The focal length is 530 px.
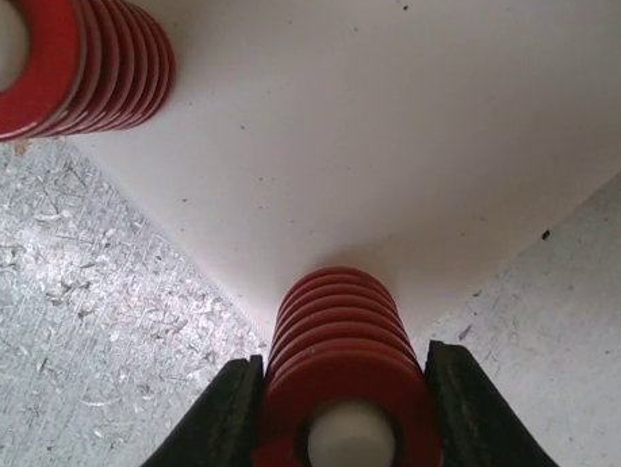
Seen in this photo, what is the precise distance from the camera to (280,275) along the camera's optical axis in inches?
5.86

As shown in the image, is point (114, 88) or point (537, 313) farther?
point (537, 313)

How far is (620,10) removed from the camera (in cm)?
13.3

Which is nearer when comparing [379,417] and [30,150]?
[379,417]

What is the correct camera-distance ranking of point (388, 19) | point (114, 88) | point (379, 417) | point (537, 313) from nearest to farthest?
1. point (379, 417)
2. point (114, 88)
3. point (388, 19)
4. point (537, 313)

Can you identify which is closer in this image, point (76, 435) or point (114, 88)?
point (114, 88)

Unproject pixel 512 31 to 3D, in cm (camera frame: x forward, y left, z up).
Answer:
(13.3, -5.3, 5.3)

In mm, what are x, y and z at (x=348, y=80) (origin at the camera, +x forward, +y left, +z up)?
(135, -10, 40)

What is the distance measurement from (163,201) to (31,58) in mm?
67

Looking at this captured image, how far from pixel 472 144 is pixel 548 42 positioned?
0.033 m

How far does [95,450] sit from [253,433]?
106 millimetres

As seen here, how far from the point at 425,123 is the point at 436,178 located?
0.015 m

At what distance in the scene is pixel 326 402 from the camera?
8.1 cm

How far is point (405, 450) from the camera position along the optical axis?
82 millimetres

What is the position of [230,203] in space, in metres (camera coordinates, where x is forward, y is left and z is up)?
(0.143, 0.021, 0.008)

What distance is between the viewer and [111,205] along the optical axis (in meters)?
0.145

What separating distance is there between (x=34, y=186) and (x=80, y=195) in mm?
12

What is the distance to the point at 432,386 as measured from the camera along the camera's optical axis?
0.275ft

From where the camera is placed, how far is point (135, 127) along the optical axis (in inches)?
5.47

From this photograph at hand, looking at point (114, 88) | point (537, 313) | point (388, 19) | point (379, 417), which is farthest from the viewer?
point (537, 313)

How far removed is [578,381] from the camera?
16.1 centimetres

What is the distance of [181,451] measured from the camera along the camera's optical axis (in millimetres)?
64

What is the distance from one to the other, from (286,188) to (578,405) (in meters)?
0.113
